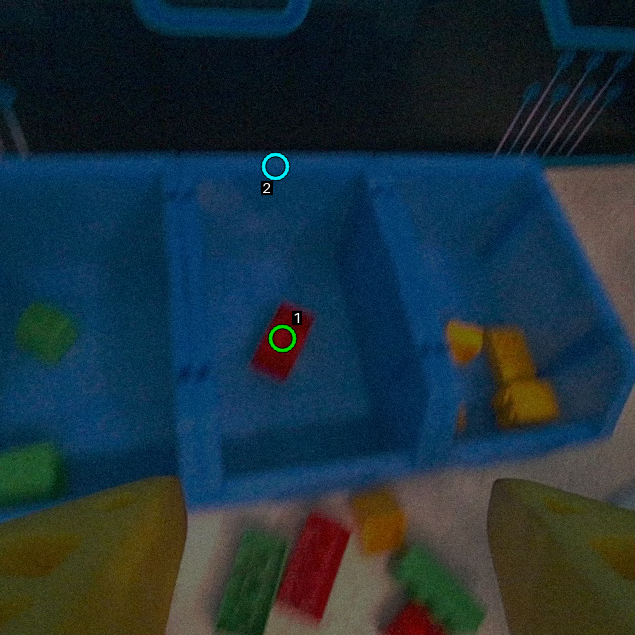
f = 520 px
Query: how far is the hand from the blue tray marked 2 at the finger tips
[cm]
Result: 33 cm.
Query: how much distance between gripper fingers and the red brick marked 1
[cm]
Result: 33 cm.
